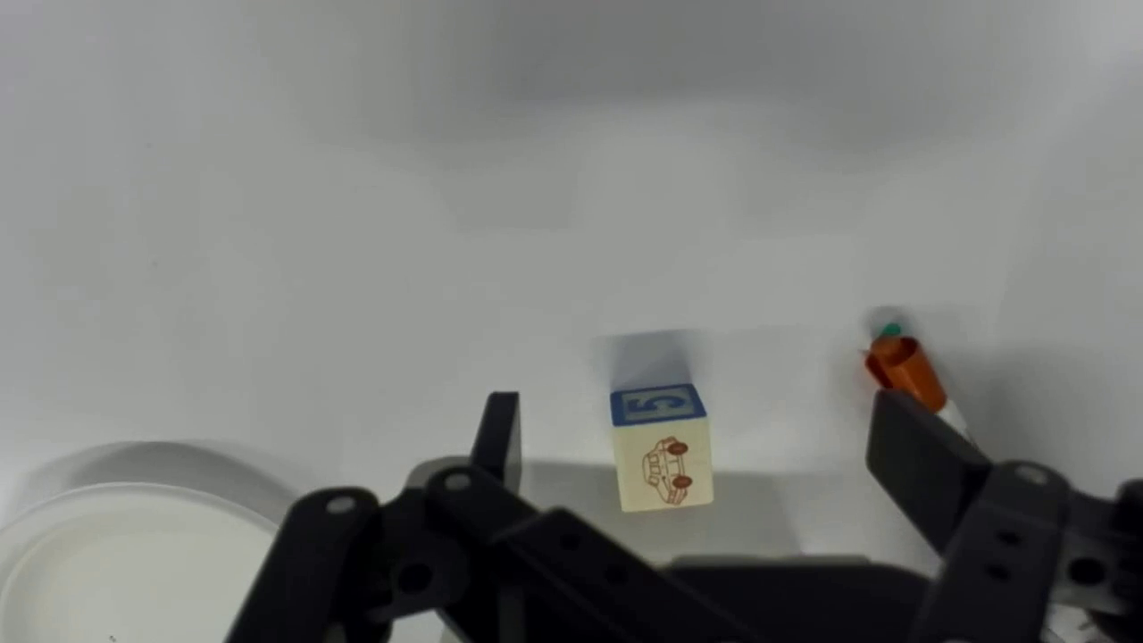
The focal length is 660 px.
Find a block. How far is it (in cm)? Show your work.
Location: (661, 434)
Edge pixels: (657, 386), (666, 508)
Apparent size = √((666 - 657)² + (508 - 386)²) = 122 px
Physical size ≈ 4.0 cm
Depth = focal length × physical size / apparent size = 660 × 4.0 / 122 = 21.6 cm
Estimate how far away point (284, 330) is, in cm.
22.6
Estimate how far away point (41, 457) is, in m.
0.240
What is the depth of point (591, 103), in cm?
20.5
